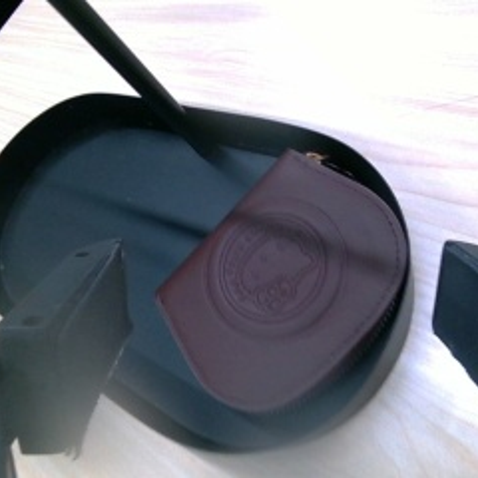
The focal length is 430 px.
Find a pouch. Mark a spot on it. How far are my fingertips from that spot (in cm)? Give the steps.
Where the fingertips would meet: pixel (276, 263), depth ≈ 11.2 cm
Pouch: pixel (319, 299), depth ≈ 17.2 cm
Forward = object depth - fingertip depth = 17.2 - 11.2 = 6.0 cm
Right of the fingertips ≈ 2.2 cm
Down from the fingertips ≈ 1.8 cm
Straight-line distance = √(forward² + right² + down²) = √(6.0² + 2.2² + 1.8²) = 6.6 cm
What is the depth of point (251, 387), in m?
0.171
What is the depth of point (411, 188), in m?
0.208
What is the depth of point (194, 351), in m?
0.187
